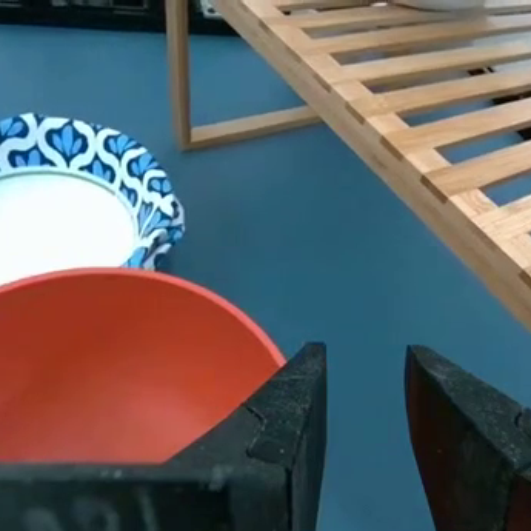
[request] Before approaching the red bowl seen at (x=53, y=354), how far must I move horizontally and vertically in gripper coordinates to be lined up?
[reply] Move the gripper 12.5 cm left and 5.0 cm down.
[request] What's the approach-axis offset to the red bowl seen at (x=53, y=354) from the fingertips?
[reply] Around 9.5 cm to go.
